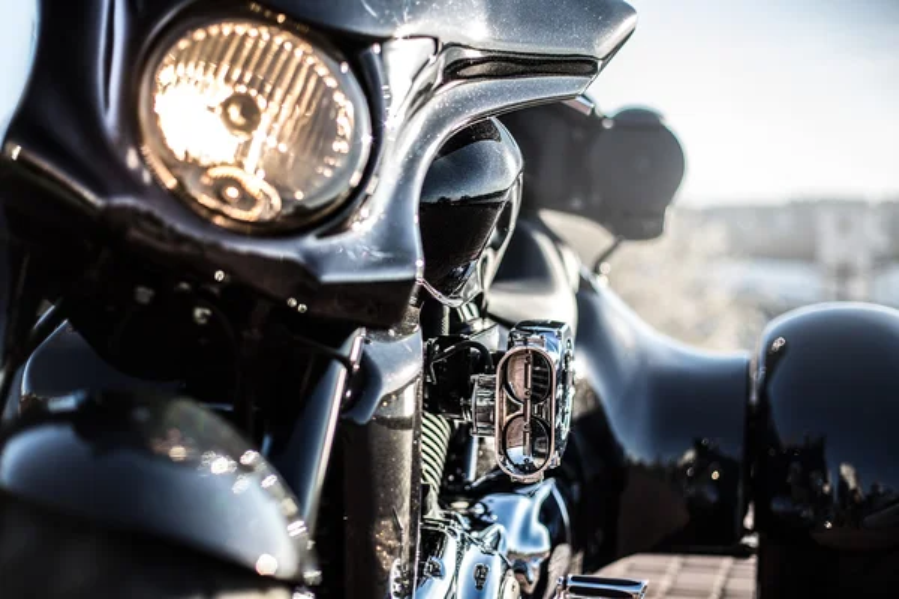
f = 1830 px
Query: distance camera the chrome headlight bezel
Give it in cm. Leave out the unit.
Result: 135
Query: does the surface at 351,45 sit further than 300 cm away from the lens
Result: No.
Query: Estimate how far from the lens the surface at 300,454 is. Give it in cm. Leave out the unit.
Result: 140
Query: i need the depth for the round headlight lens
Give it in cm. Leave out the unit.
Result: 135
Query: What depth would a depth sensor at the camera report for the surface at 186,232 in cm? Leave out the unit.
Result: 134
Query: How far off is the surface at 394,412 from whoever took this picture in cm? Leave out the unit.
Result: 154
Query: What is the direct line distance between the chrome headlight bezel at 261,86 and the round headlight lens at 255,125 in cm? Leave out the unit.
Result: 3
